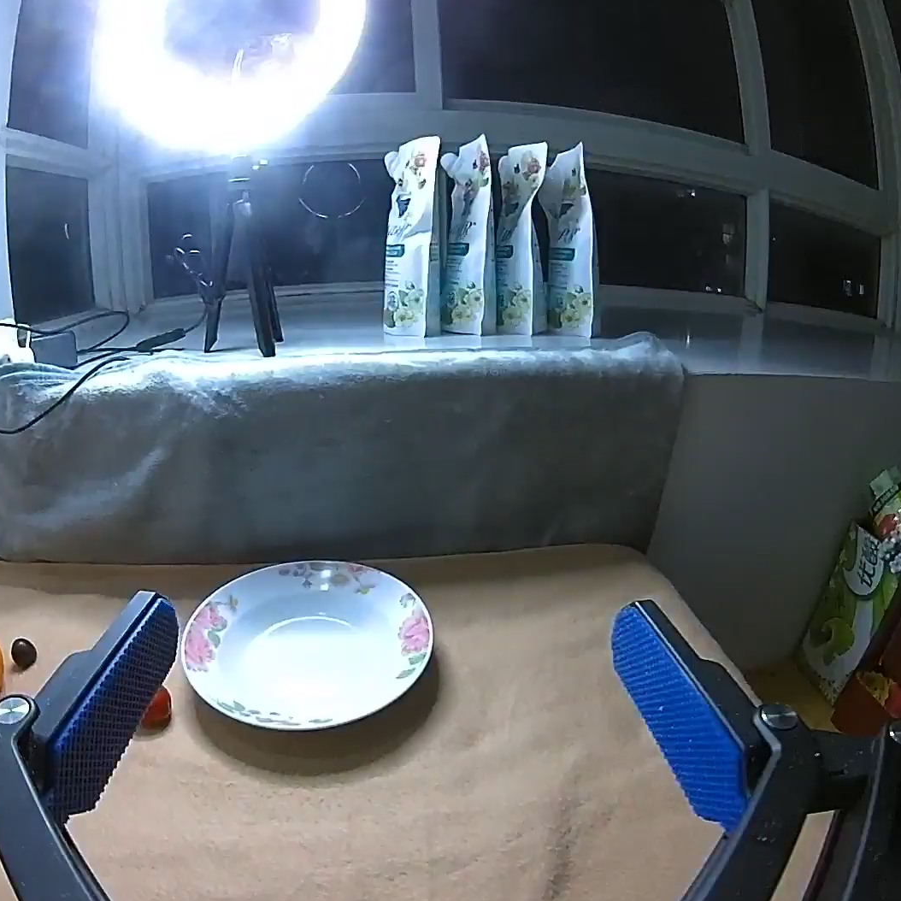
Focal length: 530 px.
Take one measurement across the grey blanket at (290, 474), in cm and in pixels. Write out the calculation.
True span ~ 17.0 cm
Edges: (286, 356), (293, 555)
Span in the image = sqrt((293 - 286)**2 + (555 - 356)**2) = 199 px
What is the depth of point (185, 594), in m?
0.428
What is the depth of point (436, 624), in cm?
39.3
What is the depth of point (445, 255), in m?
0.554
